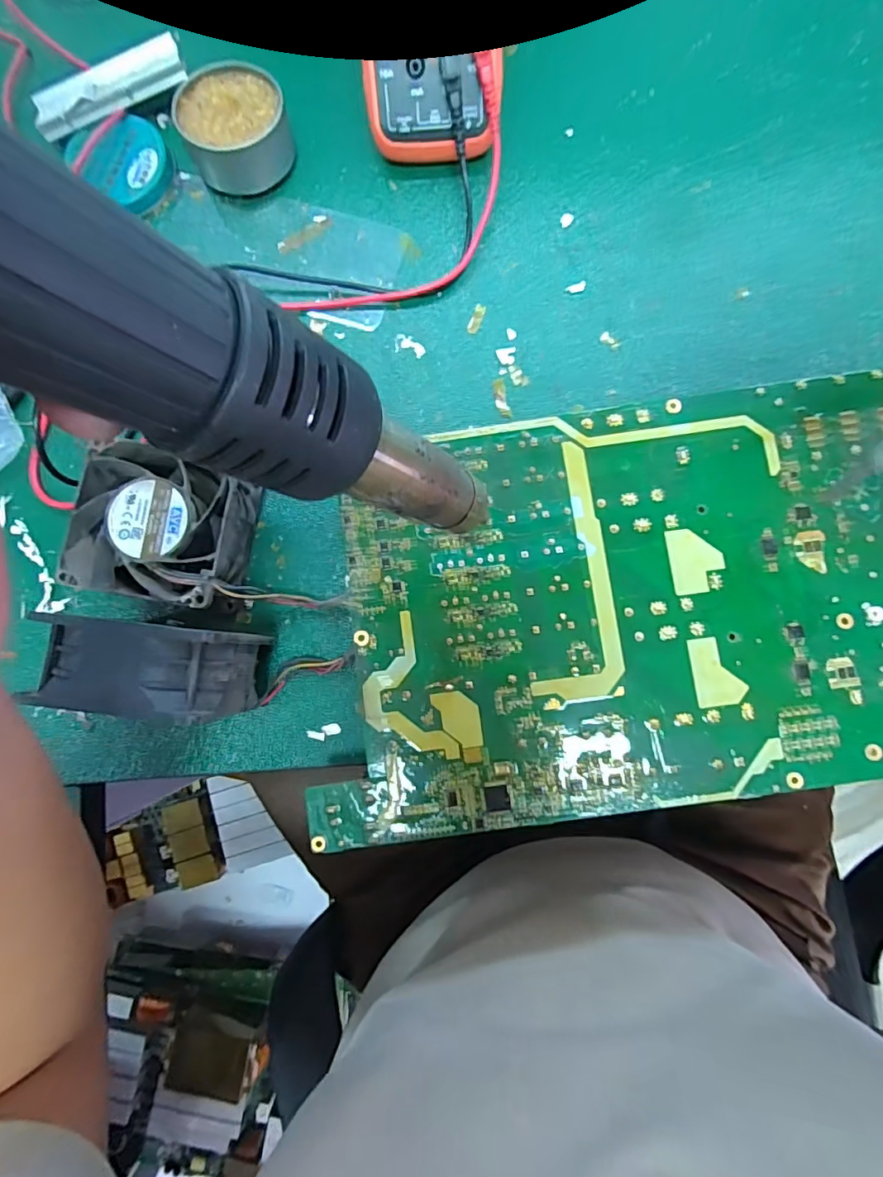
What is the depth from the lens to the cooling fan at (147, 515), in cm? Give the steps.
Edge pixels: (74, 503), (251, 549)
Physical span across the view ≈ 9.9 cm
Apparent span = sqrt((251 - 74)^2 + (549 - 503)^2) = 183 px
Focal length ≈ 510 px
Distance from the camera = focal length * physical span / apparent span = 510 * 9.9 / 183 = 27.6 cm
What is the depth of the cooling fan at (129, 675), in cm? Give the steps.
Edge pixels: (34, 621), (271, 645)
Physical span across the view ≈ 11.6 cm
Apparent span = sqrt((271 - 34)^2 + (645 - 621)^2) = 238 px
Distance from the camera = focal length * physical span / apparent span = 510 * 11.6 / 238 = 24.9 cm
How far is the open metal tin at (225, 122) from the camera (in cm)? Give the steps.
Edge pixels: (233, 61), (233, 198)
Physical span across the view ≈ 8.4 cm
Apparent span = 198 - 61 = 137 px
Distance from the camera = focal length * physical span / apparent span = 510 * 8.4 / 137 = 31.3 cm
